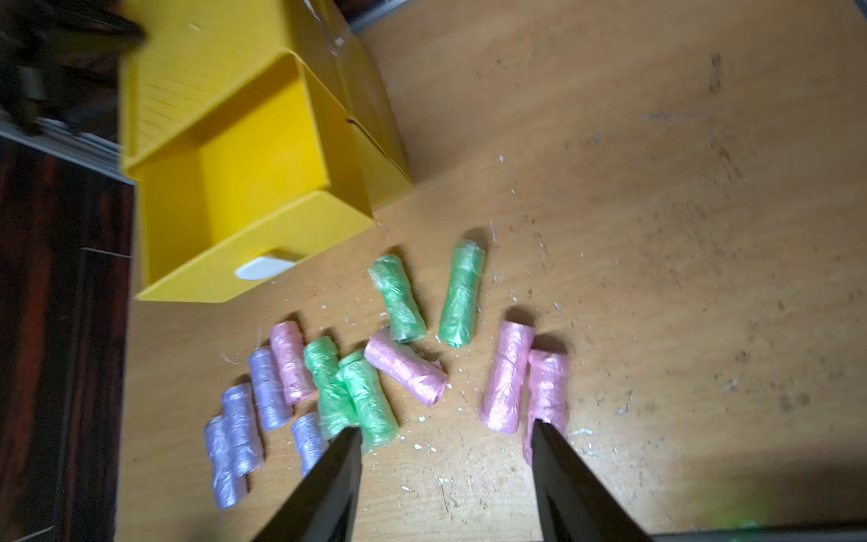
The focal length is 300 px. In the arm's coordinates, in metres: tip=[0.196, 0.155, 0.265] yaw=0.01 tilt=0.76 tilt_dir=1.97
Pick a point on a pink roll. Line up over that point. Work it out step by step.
Pink roll: at (501, 407)
Spot straight below the gripper: (518, 373)
Gap right in the picture ≈ -0.017 m
Gap up in the picture ≈ -0.031 m
Picture right, in the arm's axes = (cos(yaw), sin(yaw)) = (cos(0.01), sin(0.01)) = (1.000, 0.010)
Picture up, in the arm's axes = (-sin(yaw), cos(yaw)) = (-0.010, 1.000)
Move = gap right × picture right + gap up × picture up = -0.017 × (1.000, 0.010) + (-0.031) × (-0.010, 1.000) = (-0.017, -0.031) m
New position = tip + move = (0.196, 0.155) + (-0.017, -0.031) = (0.179, 0.124) m
Distance to move = √((-0.017)² + (-0.031)²) = 0.035 m
Lined up before the move (within 0.02 m)? 0.035 ≥ 0.02, so no
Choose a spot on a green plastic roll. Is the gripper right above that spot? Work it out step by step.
Green plastic roll: at (468, 256)
Spot straight below the gripper: (518, 373)
Gap right in the picture ≈ -0.049 m
Gap up in the picture ≈ 0.118 m
Picture right, in the arm's axes = (cos(yaw), sin(yaw)) = (cos(0.01), sin(0.01)) = (1.000, 0.010)
Picture up, in the arm's axes = (-sin(yaw), cos(yaw)) = (-0.010, 1.000)
Move = gap right × picture right + gap up × picture up = -0.049 × (1.000, 0.010) + 0.118 × (-0.010, 1.000) = (-0.050, 0.118) m
New position = tip + move = (0.196, 0.155) + (-0.050, 0.118) = (0.146, 0.273) m
Distance to move = √((-0.050)² + 0.118²) = 0.128 m
Lined up (within 0.02 m)? 0.128 ≥ 0.02, so no
